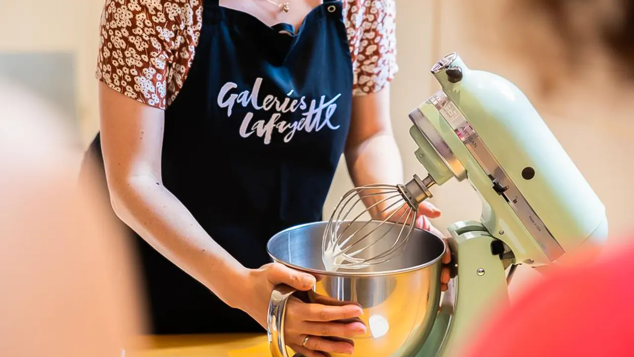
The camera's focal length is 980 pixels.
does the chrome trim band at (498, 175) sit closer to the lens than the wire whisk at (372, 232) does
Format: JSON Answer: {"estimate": true}
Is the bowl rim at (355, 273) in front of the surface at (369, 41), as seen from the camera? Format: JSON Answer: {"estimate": true}
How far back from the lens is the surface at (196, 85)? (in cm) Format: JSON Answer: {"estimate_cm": 150.4}
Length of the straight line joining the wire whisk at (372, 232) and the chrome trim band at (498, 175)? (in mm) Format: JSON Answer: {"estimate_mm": 275}
